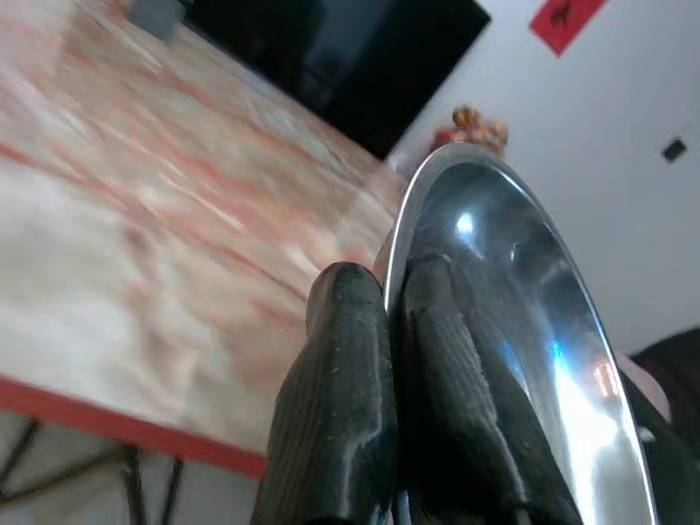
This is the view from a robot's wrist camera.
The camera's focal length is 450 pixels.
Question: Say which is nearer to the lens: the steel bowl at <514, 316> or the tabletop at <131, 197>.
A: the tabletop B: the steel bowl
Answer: B

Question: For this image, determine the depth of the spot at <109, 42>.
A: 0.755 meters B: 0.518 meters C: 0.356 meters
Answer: B

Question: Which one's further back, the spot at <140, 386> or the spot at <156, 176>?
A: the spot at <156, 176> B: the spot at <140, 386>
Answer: A

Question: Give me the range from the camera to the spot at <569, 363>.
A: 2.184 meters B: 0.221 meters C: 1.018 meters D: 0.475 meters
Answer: B

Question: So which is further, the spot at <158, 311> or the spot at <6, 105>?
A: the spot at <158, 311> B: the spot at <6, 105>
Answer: B

